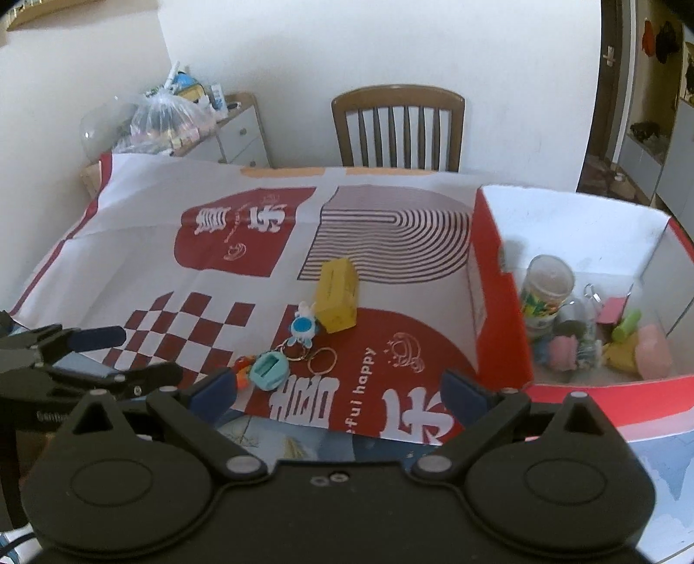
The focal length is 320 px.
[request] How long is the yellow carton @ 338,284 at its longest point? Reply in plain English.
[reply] Taking its longest dimension, the yellow carton @ 338,284 measures about 0.078 m.
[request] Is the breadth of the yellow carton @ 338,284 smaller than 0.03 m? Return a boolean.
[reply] false
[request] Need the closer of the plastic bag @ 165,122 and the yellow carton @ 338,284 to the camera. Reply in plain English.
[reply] In this photo, of the plastic bag @ 165,122 and the yellow carton @ 338,284, the one closer to the camera is the yellow carton.
